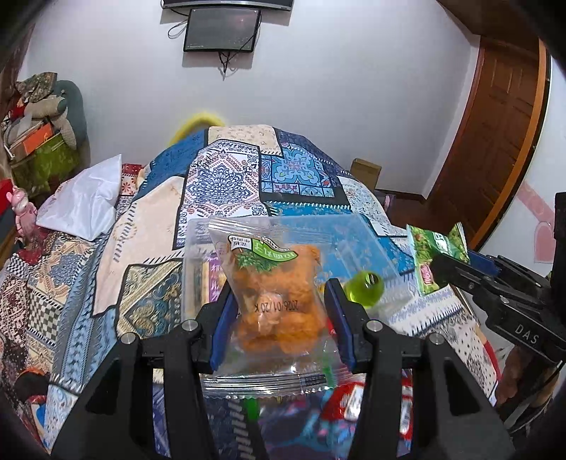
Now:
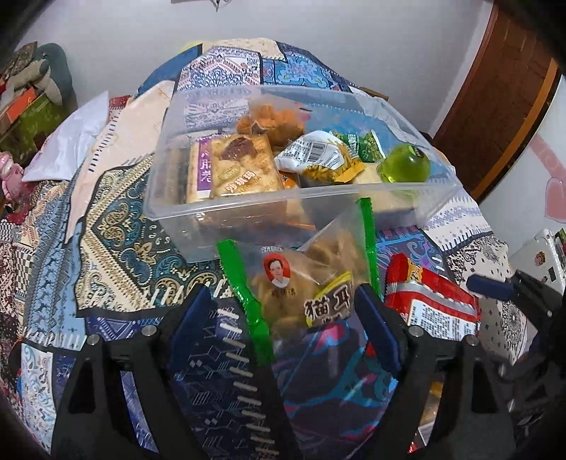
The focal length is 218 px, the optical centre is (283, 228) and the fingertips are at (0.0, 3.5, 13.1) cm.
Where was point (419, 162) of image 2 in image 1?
[372, 287]
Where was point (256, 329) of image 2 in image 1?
[249, 401]
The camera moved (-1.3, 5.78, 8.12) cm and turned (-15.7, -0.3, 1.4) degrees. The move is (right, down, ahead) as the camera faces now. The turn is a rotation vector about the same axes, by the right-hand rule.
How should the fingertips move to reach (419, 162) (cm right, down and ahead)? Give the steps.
In image 1: (372, 287)
Lens distortion: too large to triangulate
Estimated depth ≈ 15.6 cm
Right of the camera ≈ 11.7 cm
Down from the camera ≈ -5.7 cm
From the fingertips = (right, down, depth) − fingertips = (11.7, -5.7, 15.6) − (0.0, 3.5, 13.1) = (11.7, -9.2, 2.5) cm
If I closed now, would that point be between the fingertips? no
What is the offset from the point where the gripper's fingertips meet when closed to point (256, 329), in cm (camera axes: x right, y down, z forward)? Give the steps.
In image 1: (249, 401)
Lens distortion: too large to triangulate
Estimated depth ≈ 11.3 cm
Right of the camera ≈ -1.5 cm
Down from the camera ≈ 5.7 cm
From the fingertips = (right, down, depth) − fingertips = (-1.5, 5.7, 11.3) − (0.0, 3.5, 13.1) = (-1.5, 2.2, -1.8) cm
If I closed now, would that point be between the fingertips? maybe
